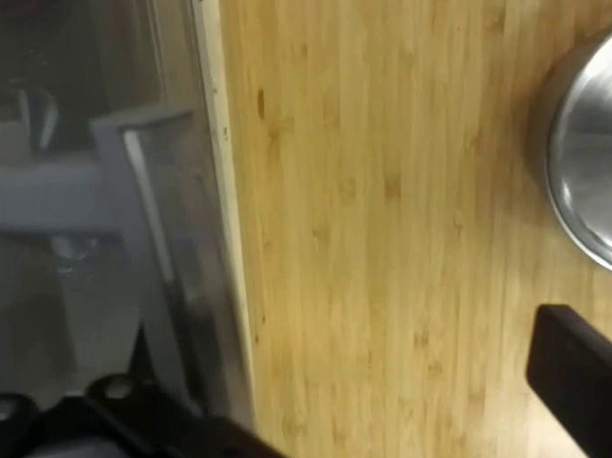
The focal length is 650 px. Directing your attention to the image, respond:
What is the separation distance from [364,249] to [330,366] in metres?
0.076

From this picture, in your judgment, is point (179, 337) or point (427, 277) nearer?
point (179, 337)

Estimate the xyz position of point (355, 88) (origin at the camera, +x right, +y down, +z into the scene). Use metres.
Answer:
(0.025, -0.073, 0.345)

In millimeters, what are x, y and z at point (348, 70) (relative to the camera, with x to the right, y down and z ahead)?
(21, -81, 343)

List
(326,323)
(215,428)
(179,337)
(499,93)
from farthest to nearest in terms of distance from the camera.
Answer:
1. (326,323)
2. (499,93)
3. (179,337)
4. (215,428)

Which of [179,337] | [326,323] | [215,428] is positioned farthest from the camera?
[326,323]

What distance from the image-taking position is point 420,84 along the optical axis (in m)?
0.341

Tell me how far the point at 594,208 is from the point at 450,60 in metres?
0.102

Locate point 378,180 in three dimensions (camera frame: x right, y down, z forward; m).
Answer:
(0.038, -0.026, 0.356)

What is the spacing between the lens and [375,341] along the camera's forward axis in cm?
38.1

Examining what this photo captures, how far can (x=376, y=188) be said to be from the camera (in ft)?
1.174

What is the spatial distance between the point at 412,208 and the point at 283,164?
7.3 centimetres

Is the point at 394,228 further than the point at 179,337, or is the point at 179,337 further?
the point at 394,228

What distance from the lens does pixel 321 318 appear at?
1.253ft

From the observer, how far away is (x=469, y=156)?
1.140ft

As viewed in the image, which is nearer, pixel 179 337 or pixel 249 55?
pixel 179 337

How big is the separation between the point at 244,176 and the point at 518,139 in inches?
5.60

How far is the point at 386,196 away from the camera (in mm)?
358

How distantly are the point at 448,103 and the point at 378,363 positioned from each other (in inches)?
5.95

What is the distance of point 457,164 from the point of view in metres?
0.349

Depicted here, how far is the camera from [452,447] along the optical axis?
1.290ft

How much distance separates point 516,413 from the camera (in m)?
0.383

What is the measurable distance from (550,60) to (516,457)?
222mm
